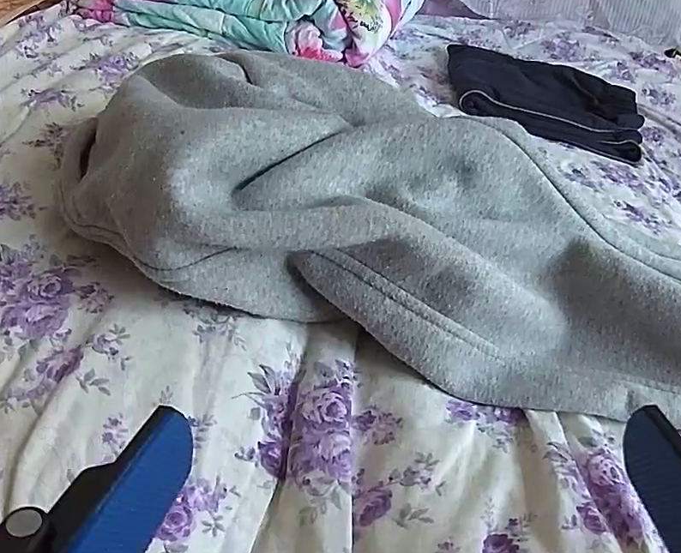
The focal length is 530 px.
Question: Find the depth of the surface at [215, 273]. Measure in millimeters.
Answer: 216

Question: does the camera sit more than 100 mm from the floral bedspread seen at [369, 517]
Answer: yep

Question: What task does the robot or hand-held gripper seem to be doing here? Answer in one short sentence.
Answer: It seems to be folding clothes on a bed.

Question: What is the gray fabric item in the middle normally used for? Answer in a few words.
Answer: Wearing as clothing.

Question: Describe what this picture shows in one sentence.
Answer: A crumpled gray garment lies on a bed with a purple floral cover, with a folded dark garment and a colorful rolled-up fabric behind it and two blue-and-black gripper fingers in the foreground.

